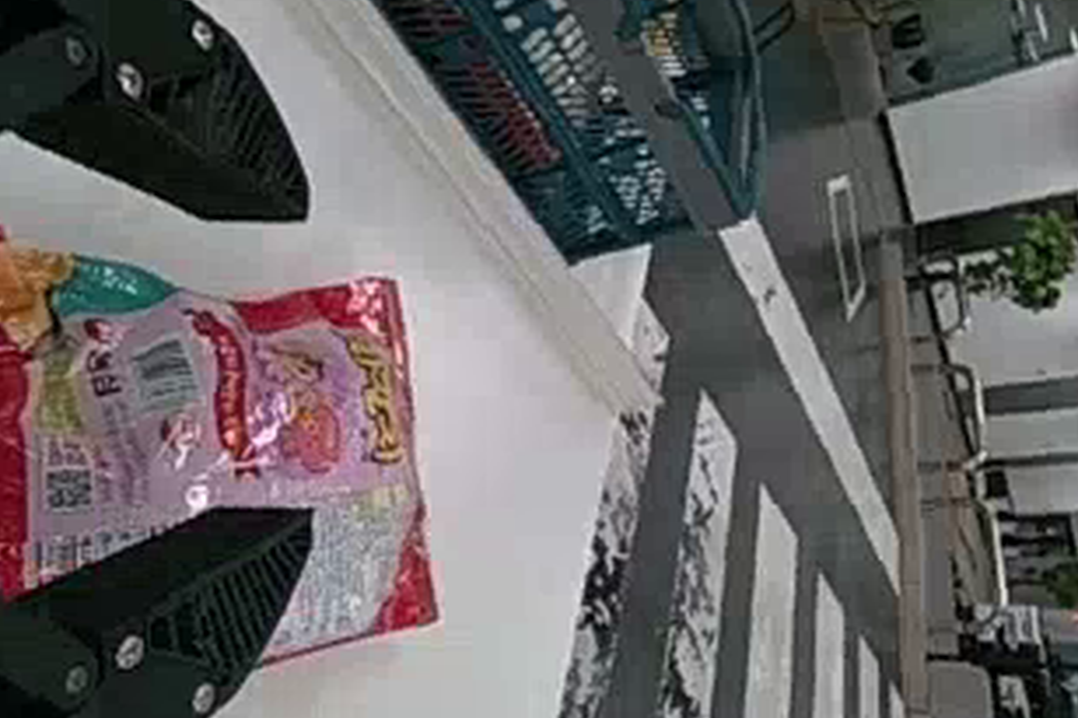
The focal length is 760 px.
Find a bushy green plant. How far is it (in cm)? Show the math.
Pixel: (1027, 267)
Edge pixels: (1000, 296), (1069, 227)
Size in the image = sqrt((1069 - 1000)^2 + (296 - 227)^2) = 98 px
Real size ≈ 103.7 cm
Depth = focal length * real size / size in the image = 760 * 103.7 / 98 = 804.2 cm
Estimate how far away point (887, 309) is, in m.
7.517
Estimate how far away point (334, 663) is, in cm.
37.8
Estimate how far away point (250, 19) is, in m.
0.388
